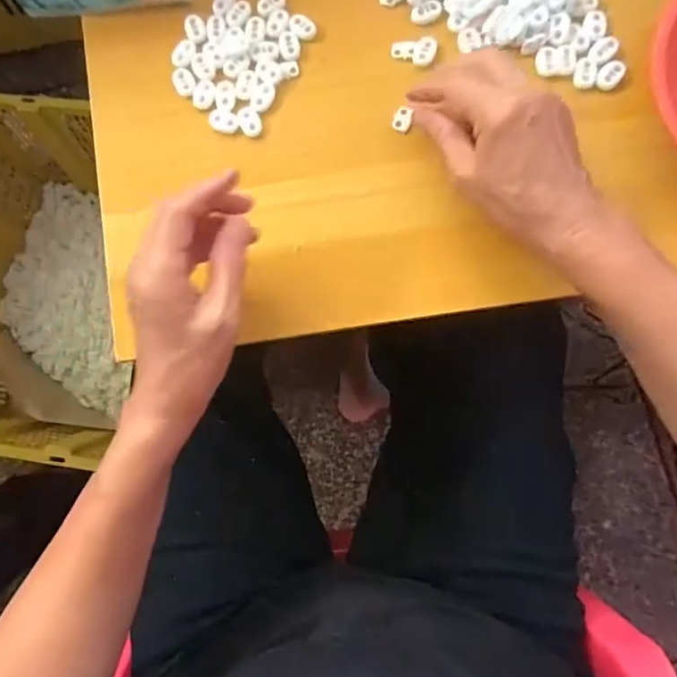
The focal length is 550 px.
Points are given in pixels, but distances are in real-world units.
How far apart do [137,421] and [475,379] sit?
308mm

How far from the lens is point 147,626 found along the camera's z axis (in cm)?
46.2

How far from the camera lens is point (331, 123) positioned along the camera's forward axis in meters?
0.41

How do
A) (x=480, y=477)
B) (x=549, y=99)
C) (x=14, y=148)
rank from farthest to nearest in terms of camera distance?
(x=14, y=148)
(x=480, y=477)
(x=549, y=99)

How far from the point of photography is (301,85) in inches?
15.91

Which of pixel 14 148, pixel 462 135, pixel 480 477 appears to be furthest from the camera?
pixel 14 148

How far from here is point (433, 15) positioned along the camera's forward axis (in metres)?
0.42

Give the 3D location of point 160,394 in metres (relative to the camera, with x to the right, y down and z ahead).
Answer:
(-0.104, 0.031, 0.300)

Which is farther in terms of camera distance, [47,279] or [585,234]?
[47,279]

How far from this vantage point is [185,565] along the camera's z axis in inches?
19.03

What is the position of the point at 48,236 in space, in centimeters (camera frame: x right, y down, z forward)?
(-48.9, -17.2, 83.9)

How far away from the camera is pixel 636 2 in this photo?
17.14 inches

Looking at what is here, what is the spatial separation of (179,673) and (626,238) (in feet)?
1.52

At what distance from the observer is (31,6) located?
387 millimetres

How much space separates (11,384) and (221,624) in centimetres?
46.3

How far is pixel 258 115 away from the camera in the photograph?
1.304ft

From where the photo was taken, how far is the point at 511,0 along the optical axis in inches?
16.30

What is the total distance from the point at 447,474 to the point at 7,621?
14.10 inches

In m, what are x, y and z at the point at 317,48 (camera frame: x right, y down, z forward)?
(-0.020, -0.220, 0.408)

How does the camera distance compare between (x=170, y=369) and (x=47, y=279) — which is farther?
(x=47, y=279)

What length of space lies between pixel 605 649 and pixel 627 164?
1.198 ft

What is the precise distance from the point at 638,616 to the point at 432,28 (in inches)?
34.46

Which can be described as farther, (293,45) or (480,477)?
(480,477)
